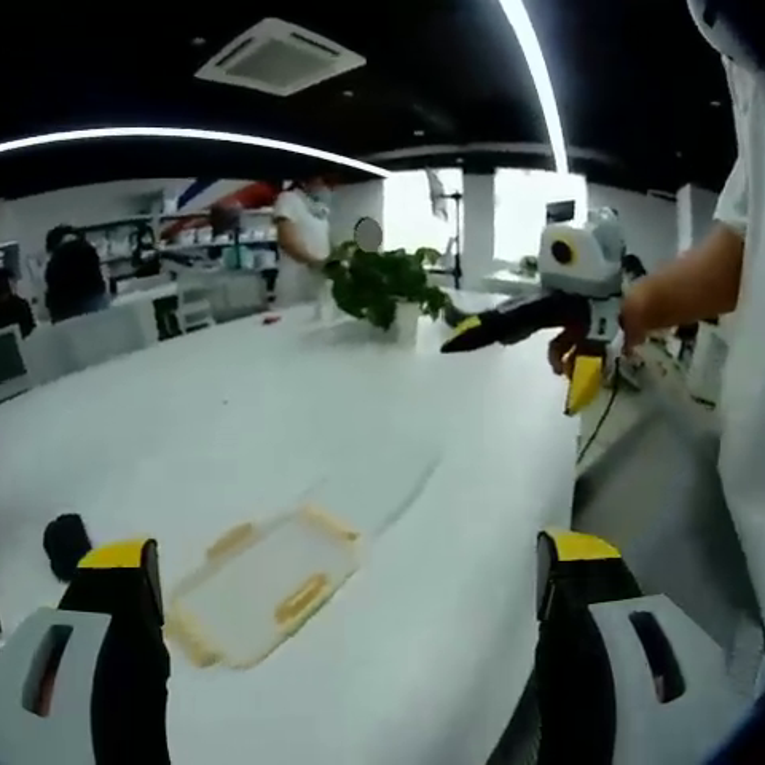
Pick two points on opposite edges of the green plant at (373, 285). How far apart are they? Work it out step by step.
Real size: about 30.6 cm
Opposite edges: (334, 283), (440, 290)
Apparent size = sqrt((440 - 334)^2 + (290 - 283)^2) = 106 px
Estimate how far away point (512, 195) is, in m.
4.213
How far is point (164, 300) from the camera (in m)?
2.620
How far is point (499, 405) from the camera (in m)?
0.588
